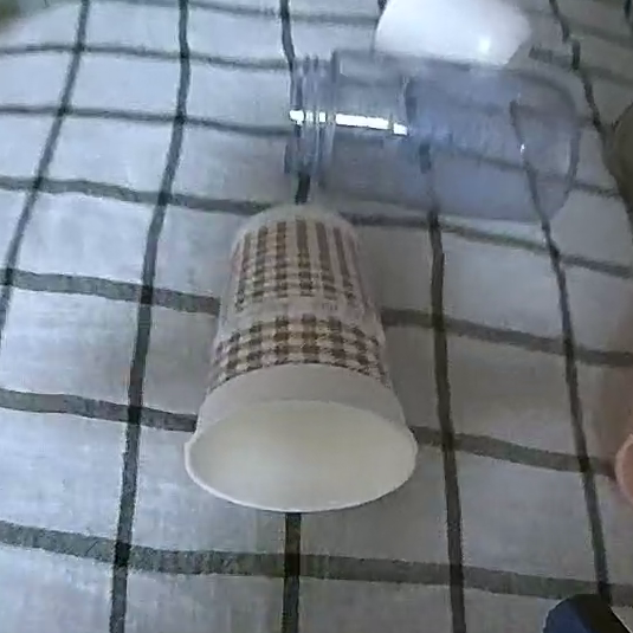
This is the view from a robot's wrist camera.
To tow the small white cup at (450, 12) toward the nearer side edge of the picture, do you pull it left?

No.

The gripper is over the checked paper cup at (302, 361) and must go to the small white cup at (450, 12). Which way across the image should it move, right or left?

Right.

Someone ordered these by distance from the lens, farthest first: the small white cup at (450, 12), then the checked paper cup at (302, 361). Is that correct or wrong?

Correct.

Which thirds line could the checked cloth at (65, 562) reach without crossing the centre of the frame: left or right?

Left.

